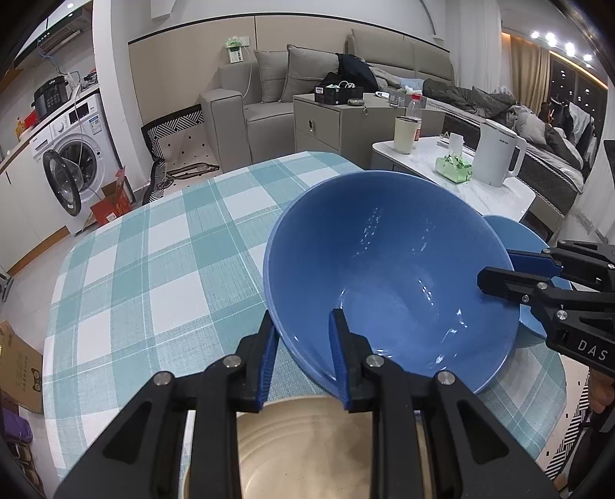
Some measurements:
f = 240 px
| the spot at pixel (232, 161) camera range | 130.5 centimetres |
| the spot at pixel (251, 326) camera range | 23.6 centimetres |
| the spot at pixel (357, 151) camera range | 89.6 centimetres |
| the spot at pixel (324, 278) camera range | 17.7 centimetres |
